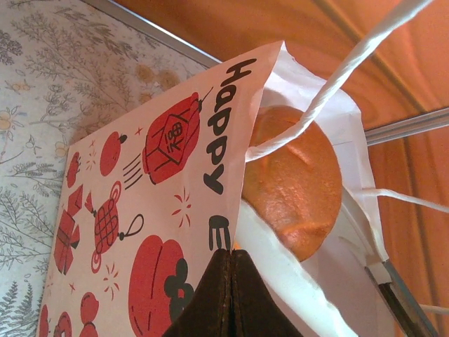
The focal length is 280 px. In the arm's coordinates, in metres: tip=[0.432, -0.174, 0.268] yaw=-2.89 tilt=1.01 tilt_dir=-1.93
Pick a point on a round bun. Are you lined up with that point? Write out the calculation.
Round bun: at (292, 185)
Where the gripper would land if lowered vertically: (126, 259)
Error right in the picture ≈ 0.046 m
Error up in the picture ≈ 0.036 m
Picture right, in the arm's axes = (cos(yaw), sin(yaw)) = (cos(-2.89), sin(-2.89)) = (-0.969, -0.249)
Picture up, in the arm's axes = (-sin(yaw), cos(yaw)) = (0.249, -0.969)
Move = error right × picture right + error up × picture up = 0.046 × (-0.969, -0.249) + 0.036 × (0.249, -0.969) = (-0.036, -0.046) m
Goal = tip + move = (0.432, -0.174) + (-0.036, -0.046) = (0.396, -0.220) m
Distance to move = √((-0.036)² + (-0.046)²) = 0.058 m
Lined up (within 0.02 m)? 0.058 ≥ 0.02, so no
